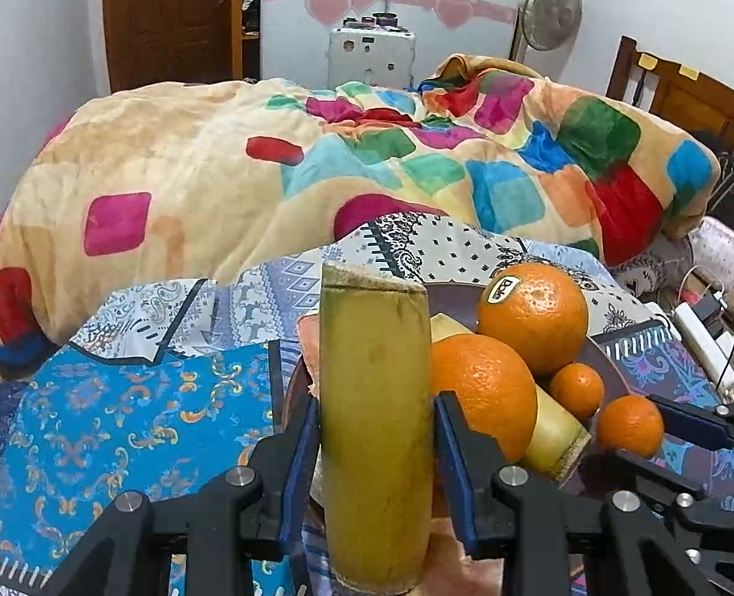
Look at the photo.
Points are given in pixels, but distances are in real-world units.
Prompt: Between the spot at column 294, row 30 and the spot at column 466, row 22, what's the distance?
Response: 875 mm

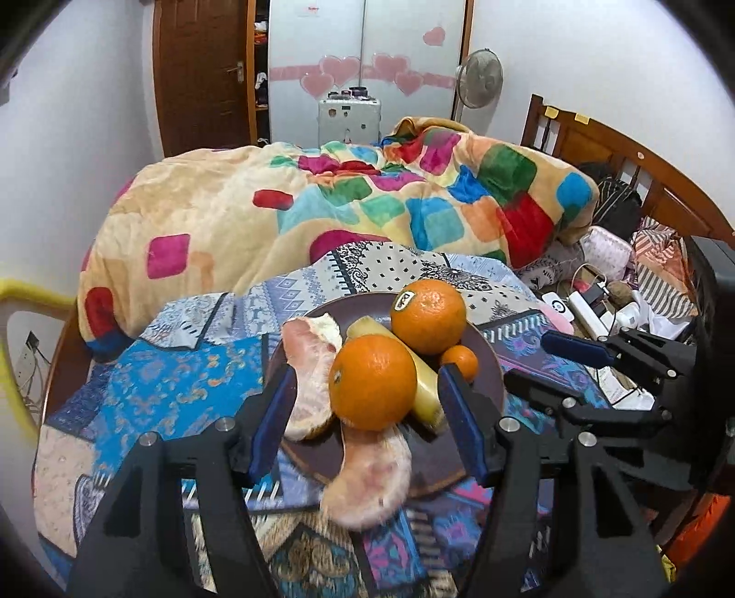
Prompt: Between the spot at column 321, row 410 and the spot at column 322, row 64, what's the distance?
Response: 1972 mm

